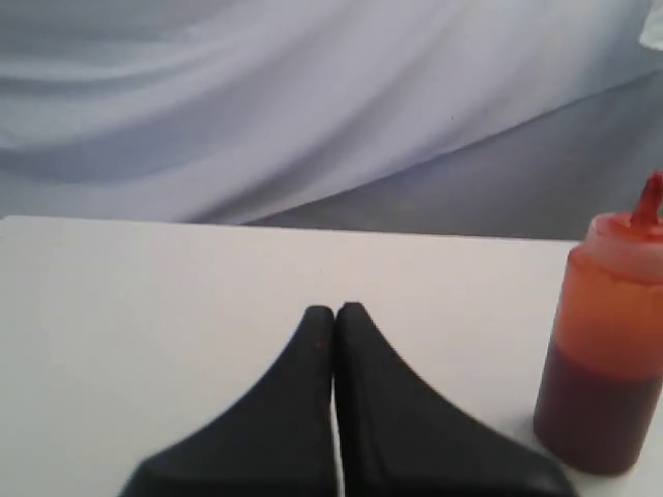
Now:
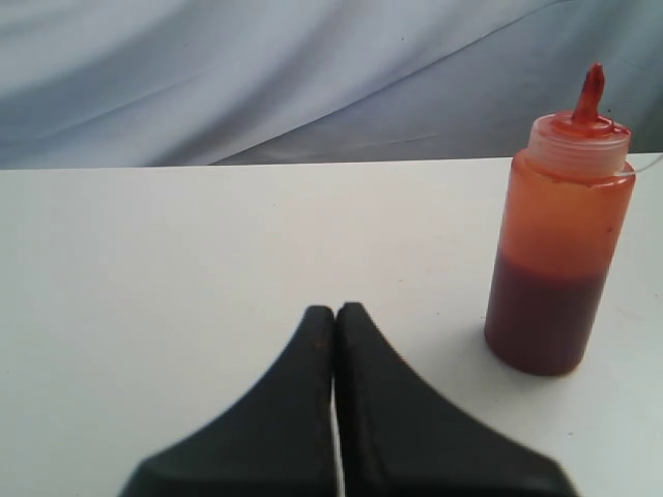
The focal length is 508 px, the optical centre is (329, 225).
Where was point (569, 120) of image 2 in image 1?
[627, 222]
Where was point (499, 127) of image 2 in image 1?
[543, 206]
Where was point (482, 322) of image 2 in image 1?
[531, 412]
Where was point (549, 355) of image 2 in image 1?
[600, 454]
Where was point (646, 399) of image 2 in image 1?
out of view
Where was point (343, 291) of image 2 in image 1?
hidden
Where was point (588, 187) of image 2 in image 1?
[647, 289]
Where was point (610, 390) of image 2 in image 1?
out of view
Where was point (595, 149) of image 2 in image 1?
[654, 253]
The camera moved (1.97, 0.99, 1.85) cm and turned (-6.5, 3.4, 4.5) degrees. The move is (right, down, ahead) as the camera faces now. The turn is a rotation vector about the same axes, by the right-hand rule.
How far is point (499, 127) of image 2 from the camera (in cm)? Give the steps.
Match in image 1: (543, 206)
Lens distortion: small
Without the rotation = (543, 206) rotated by (6.5, -3.4, -4.5) degrees = (506, 133)
Shift in x = 506 − 499 = 7 px, too small to triangulate
Estimated depth ≈ 117.5 cm
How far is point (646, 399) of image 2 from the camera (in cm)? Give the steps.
Match in image 1: out of view, so can't triangulate
Estimated depth ≈ 34.2 cm
